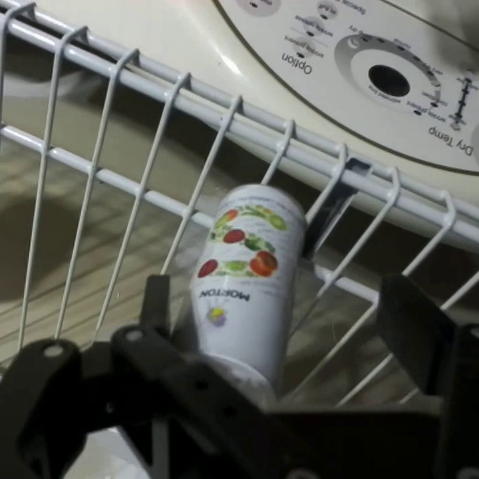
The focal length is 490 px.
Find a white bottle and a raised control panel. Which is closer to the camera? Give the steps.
White bottle: at (250, 293), depth ≈ 16.8 cm
Raised control panel: at (423, 86), depth ≈ 37.3 cm
Compare the depths: 16.8 < 37.3
Closer to the camera: white bottle
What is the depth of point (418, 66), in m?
0.379
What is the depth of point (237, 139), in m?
0.209
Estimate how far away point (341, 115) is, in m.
0.352
